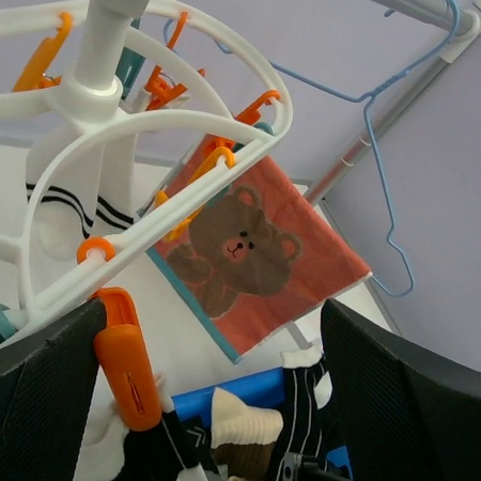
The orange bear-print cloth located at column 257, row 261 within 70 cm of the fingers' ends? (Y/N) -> Y
